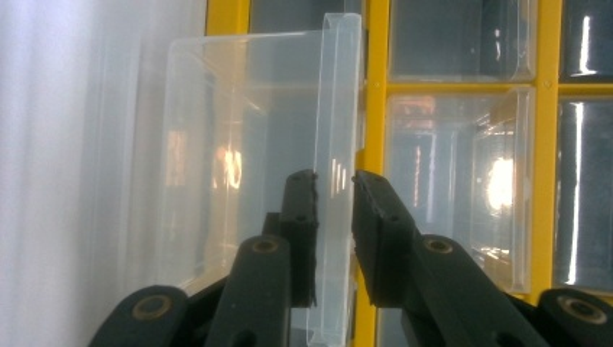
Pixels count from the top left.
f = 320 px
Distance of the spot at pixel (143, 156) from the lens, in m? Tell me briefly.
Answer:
Along the camera's viewing axis, the spot at pixel (143, 156) is 0.159 m out.
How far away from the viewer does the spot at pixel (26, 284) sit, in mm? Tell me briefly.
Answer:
Measured from the camera, the spot at pixel (26, 284) is 106 mm away.
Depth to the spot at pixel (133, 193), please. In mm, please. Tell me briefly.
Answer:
The camera is separated from the spot at pixel (133, 193) by 153 mm.
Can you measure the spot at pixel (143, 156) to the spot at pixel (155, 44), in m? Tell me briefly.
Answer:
distance from the spot at pixel (143, 156) to the spot at pixel (155, 44) is roughly 0.059 m
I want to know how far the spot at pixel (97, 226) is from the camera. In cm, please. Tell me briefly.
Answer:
From where the picture was taken, the spot at pixel (97, 226) is about 13.3 cm away.
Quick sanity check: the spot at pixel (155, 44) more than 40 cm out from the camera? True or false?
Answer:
False
